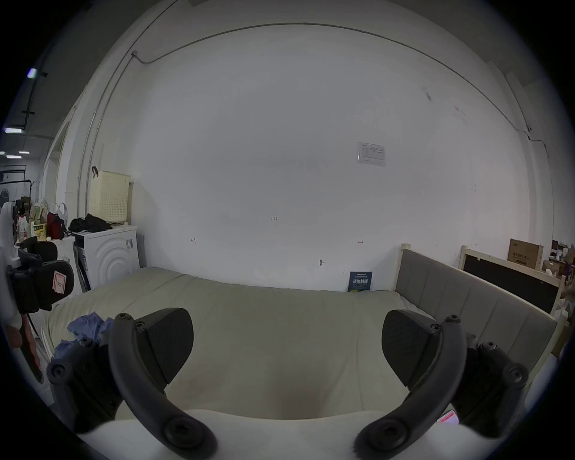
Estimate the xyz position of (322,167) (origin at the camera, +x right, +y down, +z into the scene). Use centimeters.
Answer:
(23.2, -42.4, 108.1)

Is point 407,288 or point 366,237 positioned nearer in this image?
point 407,288

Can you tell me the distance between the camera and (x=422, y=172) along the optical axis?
1.011 m

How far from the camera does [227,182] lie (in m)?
1.133

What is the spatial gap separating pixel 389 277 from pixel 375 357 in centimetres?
80.0

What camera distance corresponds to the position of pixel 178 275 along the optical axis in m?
1.090

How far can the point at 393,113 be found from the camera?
98.0 centimetres

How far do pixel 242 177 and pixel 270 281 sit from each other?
2.492ft

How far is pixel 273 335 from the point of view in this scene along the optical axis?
623 mm

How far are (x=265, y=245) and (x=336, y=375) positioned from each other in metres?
0.895

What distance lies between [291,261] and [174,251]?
0.975 m

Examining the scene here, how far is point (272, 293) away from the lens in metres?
1.010

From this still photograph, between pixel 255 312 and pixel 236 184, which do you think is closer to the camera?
pixel 255 312

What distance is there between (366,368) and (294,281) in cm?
79.1

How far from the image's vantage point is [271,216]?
1.135 metres

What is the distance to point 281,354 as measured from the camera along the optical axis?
1.690 ft

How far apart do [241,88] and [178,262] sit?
61.09 inches

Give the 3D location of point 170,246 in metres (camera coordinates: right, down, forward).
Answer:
(-0.996, 0.134, 1.220)

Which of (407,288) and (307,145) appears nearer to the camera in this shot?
(407,288)

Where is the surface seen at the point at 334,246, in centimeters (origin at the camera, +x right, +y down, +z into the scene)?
(32.0, 10.8, 112.8)

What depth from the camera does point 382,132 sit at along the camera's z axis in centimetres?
101.4
